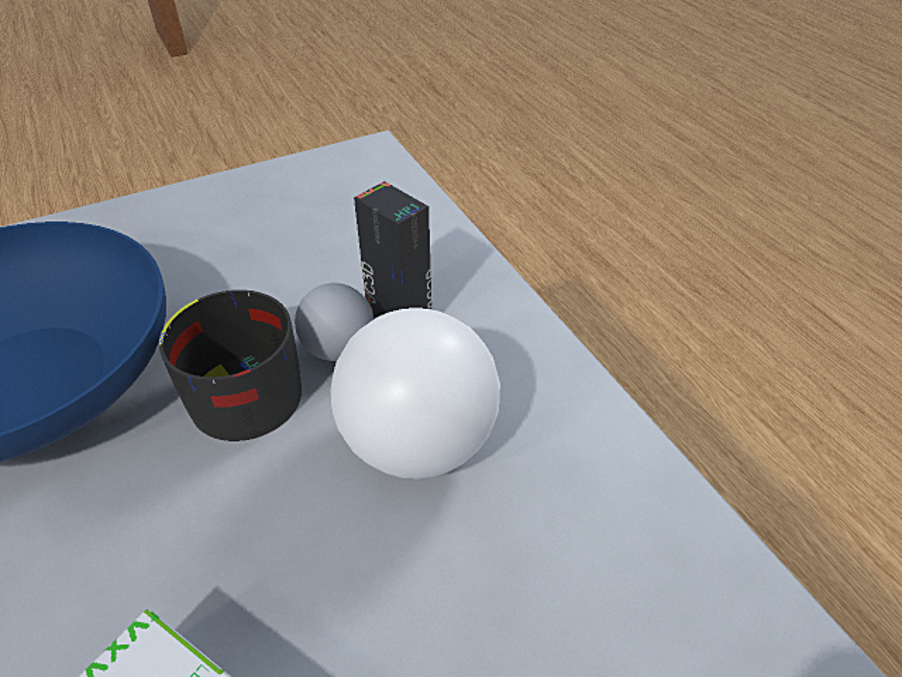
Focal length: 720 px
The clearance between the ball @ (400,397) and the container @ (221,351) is 26 mm.
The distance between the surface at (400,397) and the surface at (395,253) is 93 mm.
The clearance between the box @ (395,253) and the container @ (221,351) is 51 mm.
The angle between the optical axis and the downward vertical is 45°.
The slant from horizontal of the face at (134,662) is 0°.
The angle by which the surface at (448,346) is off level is 23°.
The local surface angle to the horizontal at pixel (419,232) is 90°.
